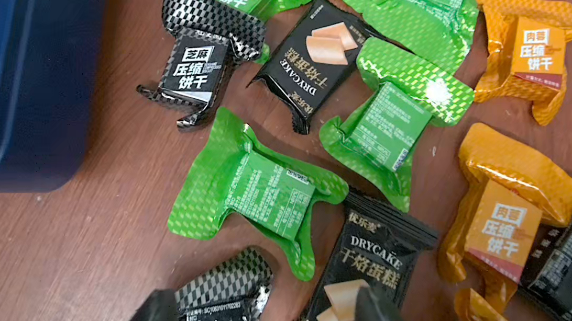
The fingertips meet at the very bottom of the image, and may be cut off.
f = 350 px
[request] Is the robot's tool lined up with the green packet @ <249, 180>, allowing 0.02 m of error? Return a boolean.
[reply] False
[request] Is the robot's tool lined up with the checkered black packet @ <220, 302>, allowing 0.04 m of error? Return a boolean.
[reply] False
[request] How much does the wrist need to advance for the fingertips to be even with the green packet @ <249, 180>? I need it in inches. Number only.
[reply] 3.7
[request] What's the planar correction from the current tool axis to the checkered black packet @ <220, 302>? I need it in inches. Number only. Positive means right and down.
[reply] -1.1, 2.9
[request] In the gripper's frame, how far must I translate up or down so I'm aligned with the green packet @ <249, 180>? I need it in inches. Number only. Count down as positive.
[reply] 1.1
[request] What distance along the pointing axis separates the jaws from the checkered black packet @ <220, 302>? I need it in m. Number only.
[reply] 0.059
